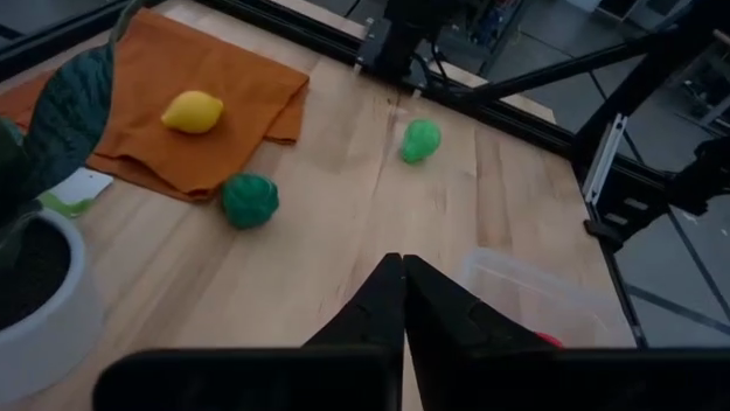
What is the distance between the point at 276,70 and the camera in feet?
1.738

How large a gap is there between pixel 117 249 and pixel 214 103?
0.593 ft

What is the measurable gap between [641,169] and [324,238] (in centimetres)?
65.0

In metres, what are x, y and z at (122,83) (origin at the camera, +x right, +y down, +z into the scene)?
(-0.266, -0.134, 0.414)

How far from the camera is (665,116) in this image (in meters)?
3.719

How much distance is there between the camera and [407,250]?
15.80 inches

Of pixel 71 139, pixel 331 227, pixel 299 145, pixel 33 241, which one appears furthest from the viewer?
pixel 299 145

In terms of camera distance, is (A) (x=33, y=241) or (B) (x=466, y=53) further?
(B) (x=466, y=53)

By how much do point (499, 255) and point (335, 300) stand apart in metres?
0.154

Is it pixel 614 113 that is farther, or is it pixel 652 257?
pixel 652 257

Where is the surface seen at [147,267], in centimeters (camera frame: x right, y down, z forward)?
(-17.2, 5.0, 29.8)

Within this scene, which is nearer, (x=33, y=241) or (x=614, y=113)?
(x=33, y=241)

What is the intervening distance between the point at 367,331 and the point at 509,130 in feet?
2.189

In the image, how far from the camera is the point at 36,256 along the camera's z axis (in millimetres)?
209

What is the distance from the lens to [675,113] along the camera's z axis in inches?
153.37

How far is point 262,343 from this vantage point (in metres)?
0.288

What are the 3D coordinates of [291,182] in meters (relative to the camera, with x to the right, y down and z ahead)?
(-0.080, -0.024, 0.411)

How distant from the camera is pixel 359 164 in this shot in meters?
0.471

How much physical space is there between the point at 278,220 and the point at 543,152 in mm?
506

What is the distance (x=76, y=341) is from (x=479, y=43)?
127.19 inches

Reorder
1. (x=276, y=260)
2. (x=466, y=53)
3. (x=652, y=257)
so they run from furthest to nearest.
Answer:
(x=466, y=53)
(x=652, y=257)
(x=276, y=260)

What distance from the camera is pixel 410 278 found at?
0.287 ft

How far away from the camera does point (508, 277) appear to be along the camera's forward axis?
347 millimetres
